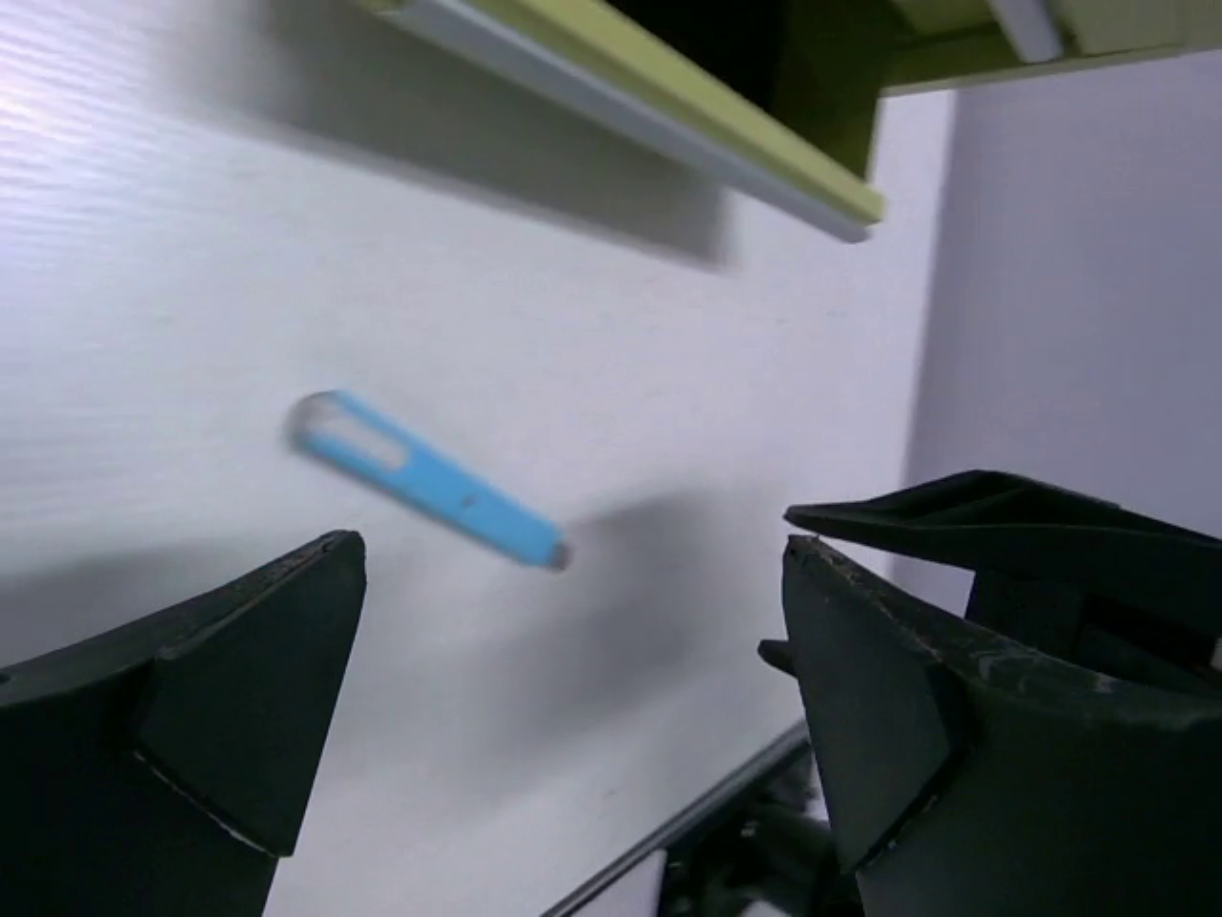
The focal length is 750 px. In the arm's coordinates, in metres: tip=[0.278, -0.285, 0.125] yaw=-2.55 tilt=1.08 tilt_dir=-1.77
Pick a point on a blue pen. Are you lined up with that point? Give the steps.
Blue pen: pixel (340, 430)
Going straight down, the gripper lands at: (275, 475)
Gap right in the picture ~ 0.016 m
Gap up in the picture ~ 0.011 m
Picture right, in the arm's axes = (cos(yaw), sin(yaw)) = (cos(-2.55), sin(-2.55)) = (-0.830, -0.558)
Picture up, in the arm's axes = (-sin(yaw), cos(yaw)) = (0.558, -0.830)
Move = gap right * picture right + gap up * picture up = 0.016 * (-0.830, -0.558) + 0.011 * (0.558, -0.830) = (-0.007, -0.018) m
New position = tip + move = (0.278, -0.285) + (-0.007, -0.018) = (0.271, -0.303) m
Distance to move = sqrt((-0.007)**2 + (-0.018)**2) = 0.019 m
Lined up (within 0.02 m)? 0.019 < 0.02, so yes
